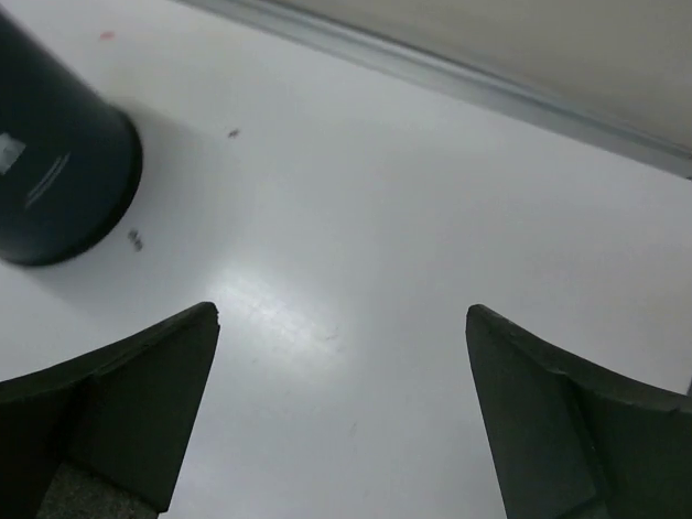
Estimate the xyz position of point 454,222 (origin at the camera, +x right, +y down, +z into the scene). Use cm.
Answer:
(11.0, -3.8, 43.7)

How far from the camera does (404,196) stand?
17.95 inches

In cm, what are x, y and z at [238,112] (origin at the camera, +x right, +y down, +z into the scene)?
(-13.2, -18.0, 53.2)

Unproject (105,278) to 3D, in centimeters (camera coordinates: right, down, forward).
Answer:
(-27.5, 2.1, 49.8)

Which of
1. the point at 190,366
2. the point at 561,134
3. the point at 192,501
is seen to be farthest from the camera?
the point at 561,134

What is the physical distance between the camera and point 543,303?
1.302ft

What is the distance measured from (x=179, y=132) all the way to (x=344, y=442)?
41.2 cm

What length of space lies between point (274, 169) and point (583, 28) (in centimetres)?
33.2

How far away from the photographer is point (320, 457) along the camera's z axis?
0.395 metres

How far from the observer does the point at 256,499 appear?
395mm

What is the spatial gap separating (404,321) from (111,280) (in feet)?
1.096

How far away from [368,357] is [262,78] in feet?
1.203

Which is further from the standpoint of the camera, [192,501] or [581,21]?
[192,501]

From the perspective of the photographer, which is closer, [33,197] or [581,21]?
[581,21]

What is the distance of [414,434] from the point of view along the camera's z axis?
0.385 meters

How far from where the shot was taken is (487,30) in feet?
1.417

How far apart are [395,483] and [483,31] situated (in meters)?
0.446

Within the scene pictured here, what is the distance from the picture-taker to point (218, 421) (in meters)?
0.423

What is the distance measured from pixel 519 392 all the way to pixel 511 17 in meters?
0.414

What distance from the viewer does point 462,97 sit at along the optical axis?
47.9 cm

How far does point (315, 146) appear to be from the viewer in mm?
496

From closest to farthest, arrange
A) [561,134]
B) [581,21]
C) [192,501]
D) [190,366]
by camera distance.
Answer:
[190,366], [581,21], [192,501], [561,134]
